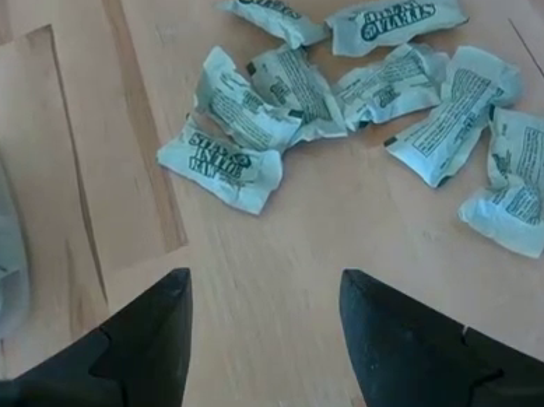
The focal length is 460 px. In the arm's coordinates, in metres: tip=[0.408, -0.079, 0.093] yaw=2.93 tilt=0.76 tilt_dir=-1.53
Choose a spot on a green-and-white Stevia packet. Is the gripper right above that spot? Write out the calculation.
Green-and-white Stevia packet: at (382, 23)
Where the gripper would land: (298, 331)
Gap right in the image ≈ 0.047 m
Gap up in the image ≈ 0.130 m
Image right, in the arm's axes = (cos(yaw), sin(yaw)) = (cos(2.93), sin(2.93)) = (-0.978, 0.210)
Image up, in the arm's axes = (-sin(yaw), cos(yaw)) = (-0.210, -0.978)
Move = gap right × image right + gap up × image up = 0.047 × (-0.978, 0.210) + 0.130 × (-0.210, -0.978) = (-0.073, -0.117) m
New position = tip + move = (0.408, -0.079) + (-0.073, -0.117) = (0.335, -0.196) m
Distance to move = √((-0.073)² + (-0.117)²) = 0.138 m
Lined up (within 0.02 m)? 0.138 ≥ 0.02, so no
